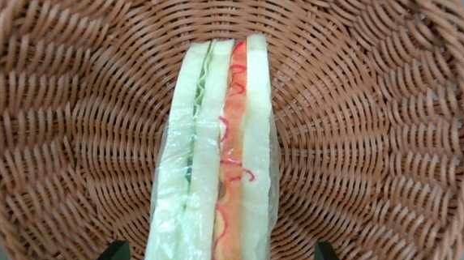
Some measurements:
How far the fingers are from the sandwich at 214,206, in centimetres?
4.6 centimetres.
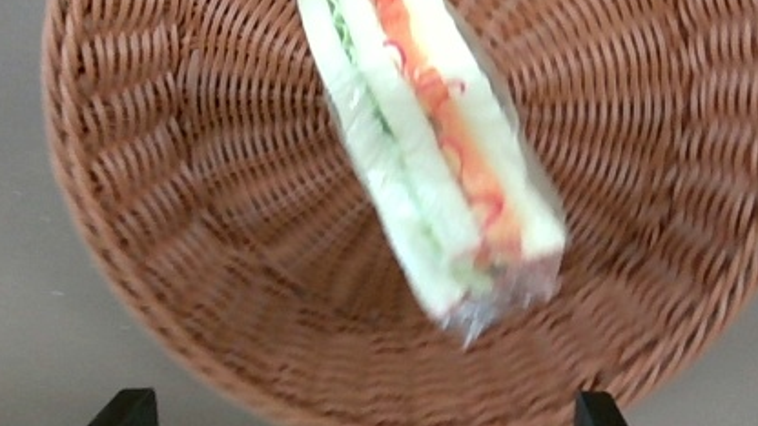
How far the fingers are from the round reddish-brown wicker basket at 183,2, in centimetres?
20.1 centimetres.
